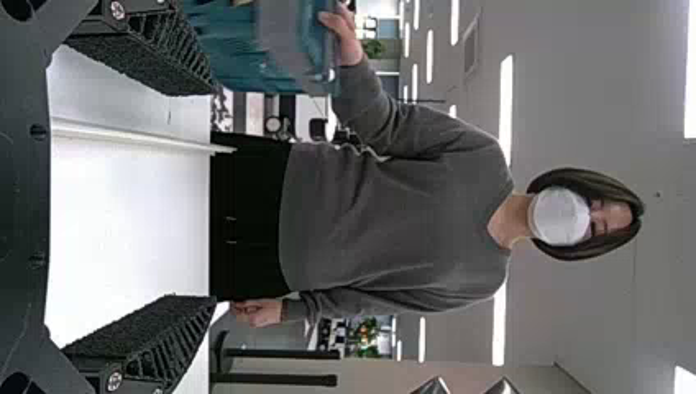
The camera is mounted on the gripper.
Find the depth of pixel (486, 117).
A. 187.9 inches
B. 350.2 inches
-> A.
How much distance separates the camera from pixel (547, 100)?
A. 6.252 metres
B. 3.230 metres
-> B.
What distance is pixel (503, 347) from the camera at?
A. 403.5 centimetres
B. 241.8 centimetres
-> A.
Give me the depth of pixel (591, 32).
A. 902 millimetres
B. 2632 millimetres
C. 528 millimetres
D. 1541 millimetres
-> B.
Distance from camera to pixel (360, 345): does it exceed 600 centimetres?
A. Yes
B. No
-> A.
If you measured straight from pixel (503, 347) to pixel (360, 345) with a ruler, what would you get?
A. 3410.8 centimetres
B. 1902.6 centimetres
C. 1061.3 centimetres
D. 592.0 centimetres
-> D.
